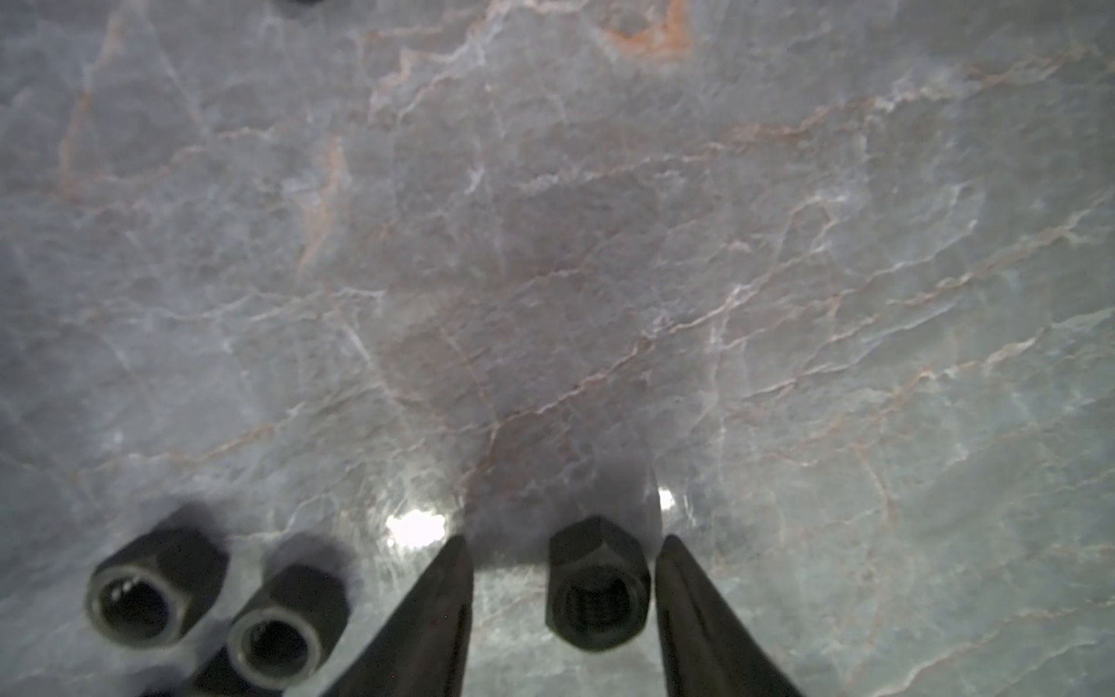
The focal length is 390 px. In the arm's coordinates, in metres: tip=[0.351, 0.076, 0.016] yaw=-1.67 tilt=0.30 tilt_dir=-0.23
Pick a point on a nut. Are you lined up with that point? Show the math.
Nut: pixel (597, 581)
Spot straight below the gripper: (560, 564)
Gap right in the picture ≈ 0.008 m
Gap up in the picture ≈ -0.002 m
Picture right, in the arm's axes = (cos(yaw), sin(yaw)) = (cos(-1.67), sin(-1.67)) = (-0.099, -0.995)
Picture up, in the arm's axes = (-sin(yaw), cos(yaw)) = (0.995, -0.099)
Move = gap right × picture right + gap up × picture up = 0.008 × (-0.099, -0.995) + (-0.002) × (0.995, -0.099) = (-0.003, -0.008) m
New position = tip + move = (0.351, 0.076) + (-0.003, -0.008) = (0.348, 0.068) m
Distance to move = √((-0.003)² + (-0.008)²) = 0.009 m
Lined up (within 0.02 m)? 0.009 < 0.02, so yes
